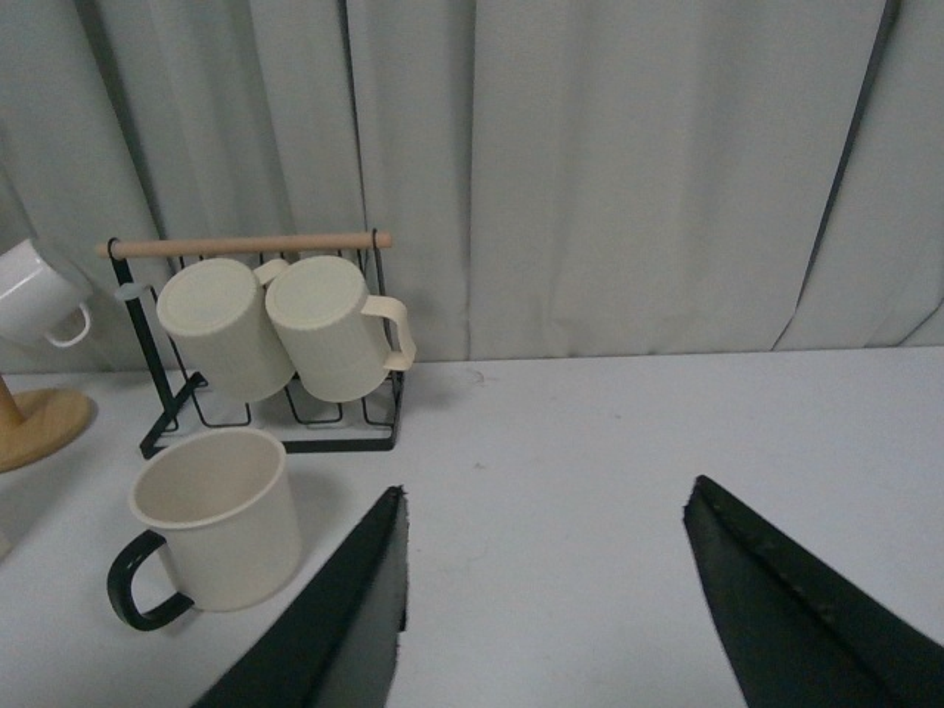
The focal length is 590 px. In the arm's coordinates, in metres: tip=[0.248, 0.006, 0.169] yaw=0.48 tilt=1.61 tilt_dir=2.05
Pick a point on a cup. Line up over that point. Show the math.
Cup: pixel (211, 500)
Spot straight below the gripper: below the image
Error right in the image ≈ -0.204 m
Error up in the image ≈ 0.247 m
Image right, in the arm's axes = (cos(yaw), sin(yaw)) = (cos(0.48), sin(0.48)) = (0.887, 0.462)
Image up, in the arm's axes = (-sin(yaw), cos(yaw)) = (-0.462, 0.887)
Move = error right × image right + error up × image up = -0.204 × (0.887, 0.462) + 0.247 × (-0.462, 0.887) = (-0.295, 0.125) m
Goal = tip + move = (0.248, 0.006) + (-0.295, 0.125) = (-0.047, 0.131) m
Distance to move = √((-0.295)² + 0.125²) = 0.320 m
Lined up already (within 0.02 m)? 0.320 ≥ 0.02, so no
